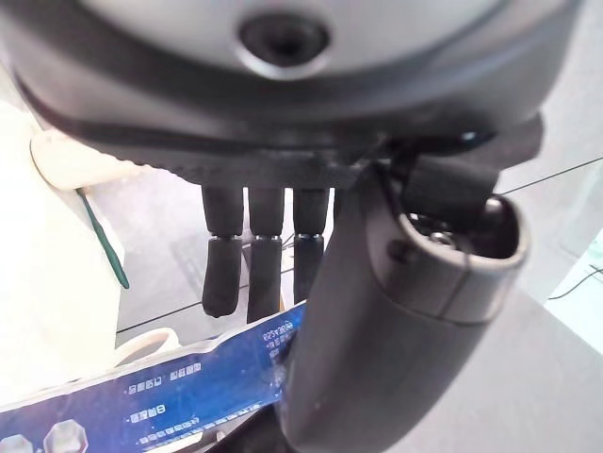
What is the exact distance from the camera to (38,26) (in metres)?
0.04

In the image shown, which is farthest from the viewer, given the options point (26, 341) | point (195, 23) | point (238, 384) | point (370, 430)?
point (26, 341)

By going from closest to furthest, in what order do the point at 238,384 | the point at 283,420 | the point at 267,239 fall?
1. the point at 283,420
2. the point at 238,384
3. the point at 267,239

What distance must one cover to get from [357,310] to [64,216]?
1.637 ft

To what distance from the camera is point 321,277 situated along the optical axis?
7.1 cm

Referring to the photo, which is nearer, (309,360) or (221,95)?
(221,95)

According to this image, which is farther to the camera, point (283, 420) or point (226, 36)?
point (283, 420)

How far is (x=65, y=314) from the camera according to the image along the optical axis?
331 mm

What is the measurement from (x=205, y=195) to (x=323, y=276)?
9.7cm

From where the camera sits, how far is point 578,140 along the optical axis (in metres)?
0.83

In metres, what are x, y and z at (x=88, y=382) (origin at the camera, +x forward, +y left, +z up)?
(0.117, 0.088, -0.060)

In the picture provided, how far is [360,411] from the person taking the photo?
0.07 m

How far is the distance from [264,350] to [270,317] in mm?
13

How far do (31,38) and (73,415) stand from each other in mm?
132

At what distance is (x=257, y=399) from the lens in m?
0.11

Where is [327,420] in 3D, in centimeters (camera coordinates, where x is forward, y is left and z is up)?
(7.5, -0.7, -4.8)

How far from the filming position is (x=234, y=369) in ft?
0.37

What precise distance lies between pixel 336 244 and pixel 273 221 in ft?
0.30

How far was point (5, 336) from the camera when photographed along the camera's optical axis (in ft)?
0.77

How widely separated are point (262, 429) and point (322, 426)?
4.0 cm

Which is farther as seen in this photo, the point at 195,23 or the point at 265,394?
the point at 265,394

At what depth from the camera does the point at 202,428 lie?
0.11 meters

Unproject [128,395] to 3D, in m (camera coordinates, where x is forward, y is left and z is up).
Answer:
(0.113, 0.069, -0.063)
